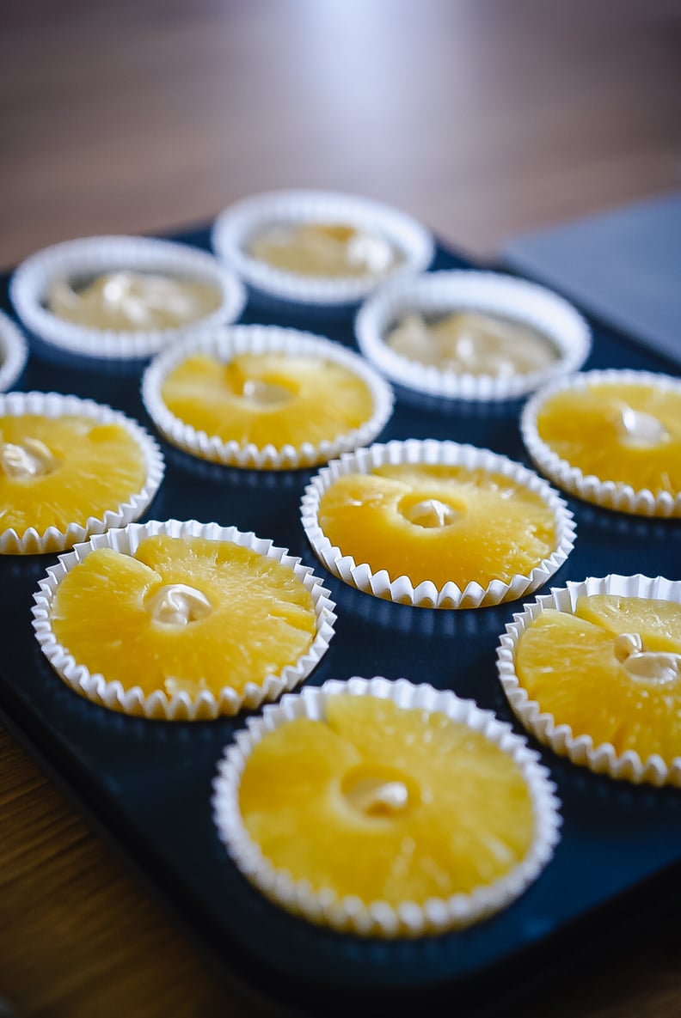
Q: I need the depth offset of the point at 60,577 relative to the white paper cupcake liner located at 378,909, please. Give it in millimetres.
A: 89mm, approximately.
Q: Tell me the distance between the camera and the point at 379,550. Give it in millimetres.
A: Depth: 456mm.
Q: The point at 102,867 is how far from the camera (millimetres)?
A: The depth is 401mm.
Q: Distance, the point at 379,550 to the white paper cupcake liner located at 378,909 (millimetres)?
A: The distance is about 120mm.
